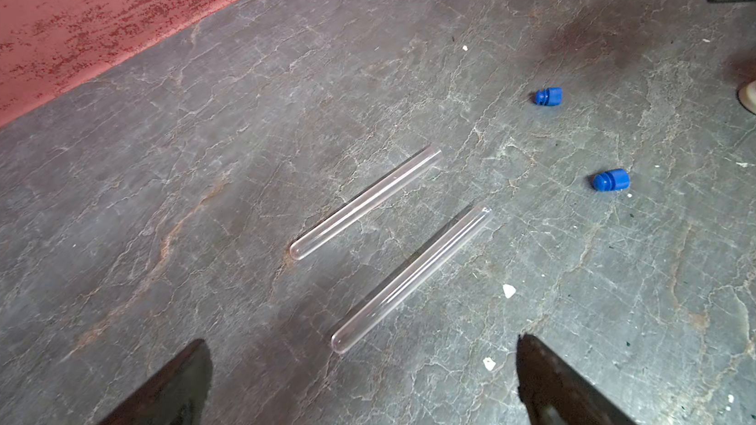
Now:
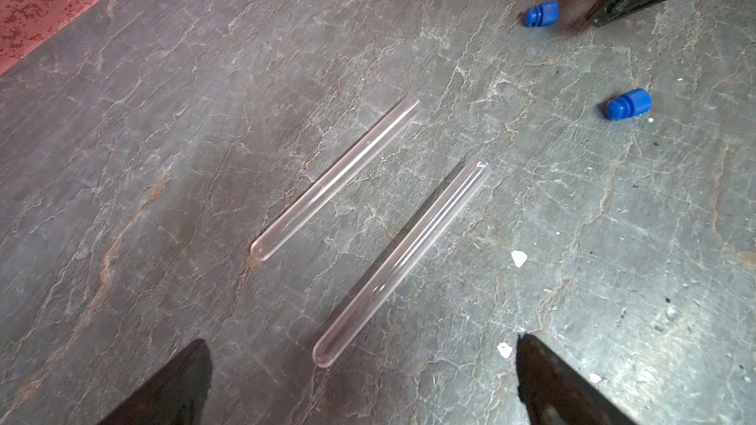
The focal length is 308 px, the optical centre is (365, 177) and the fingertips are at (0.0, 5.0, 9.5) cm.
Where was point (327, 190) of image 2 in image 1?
[356, 211]
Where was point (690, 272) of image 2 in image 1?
[649, 324]
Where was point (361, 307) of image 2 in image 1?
[374, 310]
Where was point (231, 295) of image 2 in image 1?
[267, 284]
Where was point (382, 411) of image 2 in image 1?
[382, 398]
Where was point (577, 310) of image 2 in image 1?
[552, 341]
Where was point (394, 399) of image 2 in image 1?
[393, 390]
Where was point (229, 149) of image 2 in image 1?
[279, 165]
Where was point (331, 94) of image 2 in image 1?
[368, 133]
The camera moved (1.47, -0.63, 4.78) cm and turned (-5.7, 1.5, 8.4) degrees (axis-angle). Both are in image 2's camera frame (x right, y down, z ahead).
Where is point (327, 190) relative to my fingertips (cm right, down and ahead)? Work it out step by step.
In image 1: (356, 211)
Lens distortion: small
With the camera's turn undone = (356, 211) rotated by (5.7, -1.5, -8.4) degrees = (351, 182)
Disparity in x = 351 - 327 = 24 px
Pixels from centre = 351 - 365 = -14 px
Depth = (focal length · move right - pixels from centre · move ahead) / disparity = (308 · 1.47 - (-14) · 4.78) / 24 = (452.76 - (-66.92)) / 24 = 519.68 / 24 = 21.7 cm
Right of the camera = (x - centre x) · depth / focal length = (327 - 365) · 21.7 / 308 = -2.7 cm
Down from the camera = (y - centre y) · depth / focal length = (190 - 177) · 21.7 / 308 = 0.9 cm
From the fingertips = (right, down, depth) - fingertips = (-2.7, 0.9, 21.7) - (0.0, 5.0, 9.5) = (-2.7, -4.1, 12.2) cm
Between the fingers? no
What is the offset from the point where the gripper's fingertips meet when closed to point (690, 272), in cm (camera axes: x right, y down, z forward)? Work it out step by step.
In image 1: (649, 324)
Lens distortion: small
With the camera's turn undone = (649, 324) rotated by (5.7, -1.5, -8.4) degrees = (640, 246)
Disparity in x = 640 - 690 = -50 px
Pixels from centre = 640 - 365 = 275 px
Depth = (focal length · move right - pixels from centre · move ahead) / disparity = (308 · 1.47 - 275 · 4.78) / (-50) = (452.76 - 1314.5) / (-50) = -861.74 / (-50) = 17.2 cm
Right of the camera ≈ 18.3 cm
Down from the camera ≈ 5.0 cm
From the fingertips = (right, down, depth) - fingertips = (18.3, 5.0, 17.2) - (0.0, 5.0, 9.5) = (18.3, 0.0, 7.7) cm
Between the fingers? no
